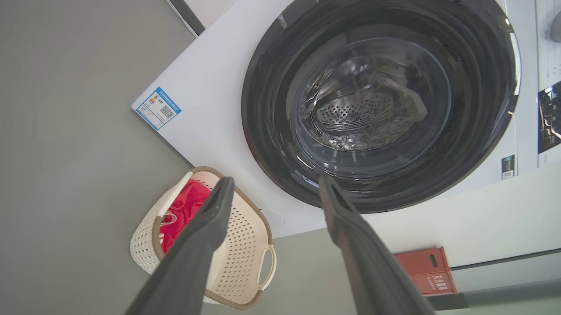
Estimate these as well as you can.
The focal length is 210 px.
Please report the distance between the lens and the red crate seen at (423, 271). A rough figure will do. Roughly 180 centimeters from the viewpoint.
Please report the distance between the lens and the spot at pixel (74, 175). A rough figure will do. Roughly 42 centimeters from the viewpoint.
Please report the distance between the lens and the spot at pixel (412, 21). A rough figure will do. Roughly 33 centimeters from the viewpoint.
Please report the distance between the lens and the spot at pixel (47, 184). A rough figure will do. Roughly 38 centimeters from the viewpoint.
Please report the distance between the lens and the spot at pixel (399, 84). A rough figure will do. Roughly 43 centimeters from the viewpoint.
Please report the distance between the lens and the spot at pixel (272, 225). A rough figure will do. Roughly 77 centimeters from the viewpoint.
